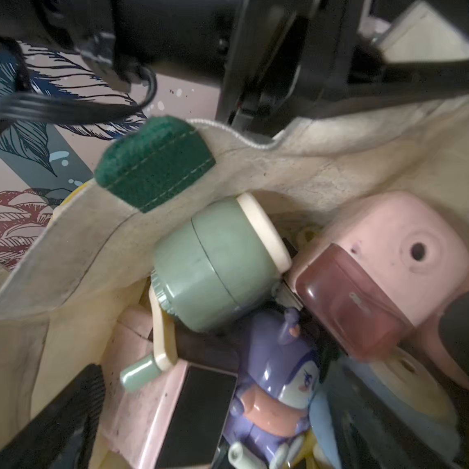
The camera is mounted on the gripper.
To line the gripper up with the dark drawer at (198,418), it should move 1 cm to the left and 7 cm down.
The gap between the jaw tips and the green sharpener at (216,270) is about 5 cm.
From the viewpoint of this photo, the dark drawer is 15 cm away.
